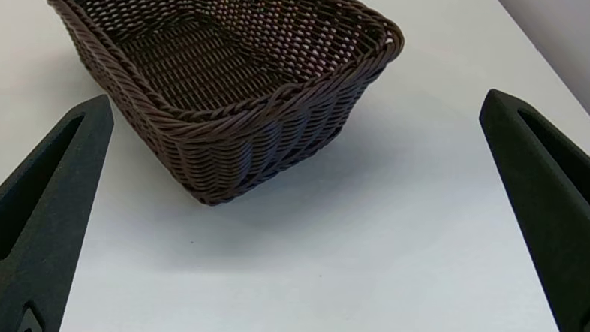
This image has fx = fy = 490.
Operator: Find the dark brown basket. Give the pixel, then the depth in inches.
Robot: (220, 43), 19.5 inches
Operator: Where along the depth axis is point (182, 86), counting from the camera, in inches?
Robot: 17.4 inches
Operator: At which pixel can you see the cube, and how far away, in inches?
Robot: not in frame
